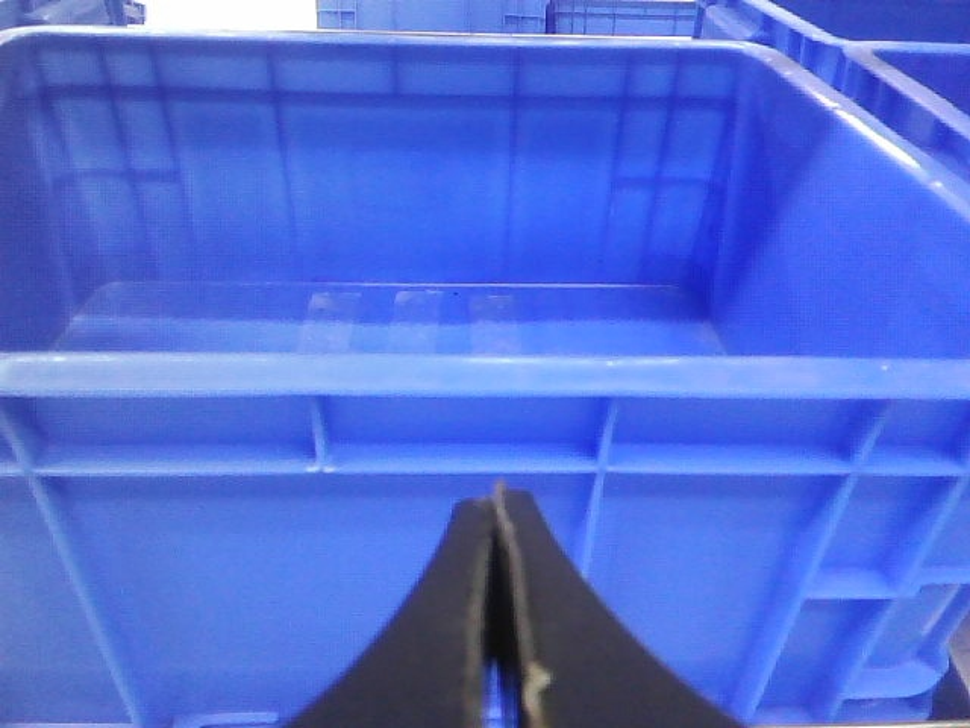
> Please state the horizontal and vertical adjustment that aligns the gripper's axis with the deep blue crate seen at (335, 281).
The alignment correction needed for the deep blue crate seen at (335, 281) in the end effector's frame is 0.095 metres to the left and 0.056 metres down.
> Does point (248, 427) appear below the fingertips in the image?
No.
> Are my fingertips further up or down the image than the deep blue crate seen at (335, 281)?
The fingertips are further down in the image.
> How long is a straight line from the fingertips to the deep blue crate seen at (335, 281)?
About 0.381 metres from the deep blue crate seen at (335, 281).
